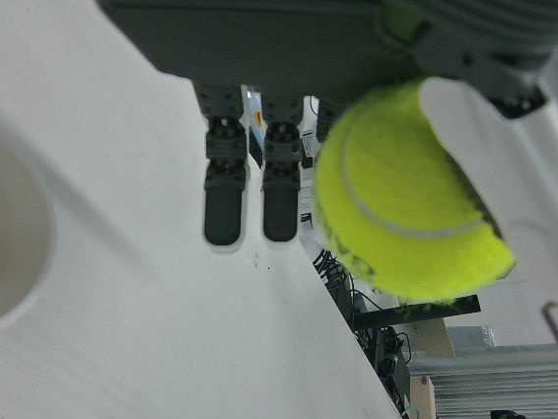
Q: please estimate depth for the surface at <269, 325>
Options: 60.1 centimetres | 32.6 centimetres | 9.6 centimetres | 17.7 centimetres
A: 60.1 centimetres
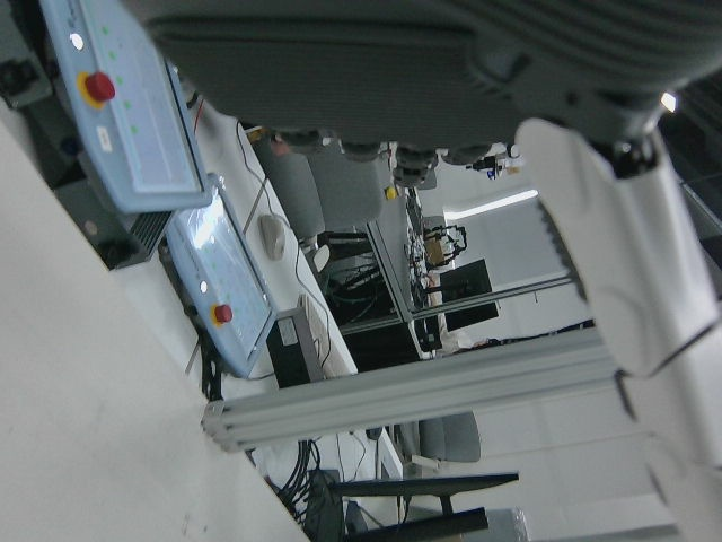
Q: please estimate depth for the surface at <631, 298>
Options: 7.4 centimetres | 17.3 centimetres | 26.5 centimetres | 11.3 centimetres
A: 17.3 centimetres
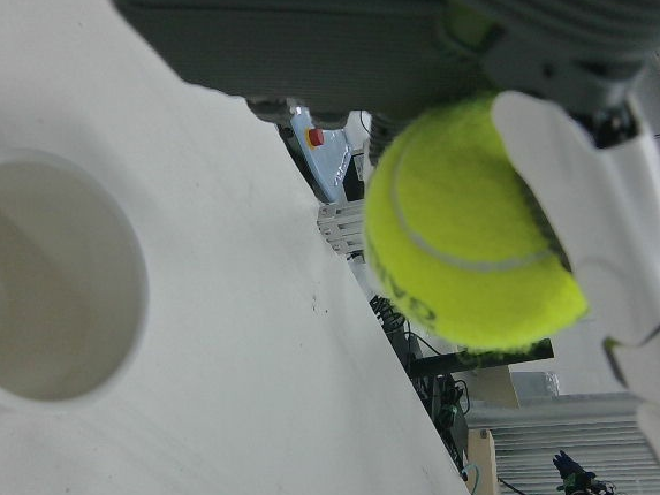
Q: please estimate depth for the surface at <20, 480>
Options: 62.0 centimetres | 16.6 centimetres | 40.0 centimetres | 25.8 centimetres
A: 25.8 centimetres
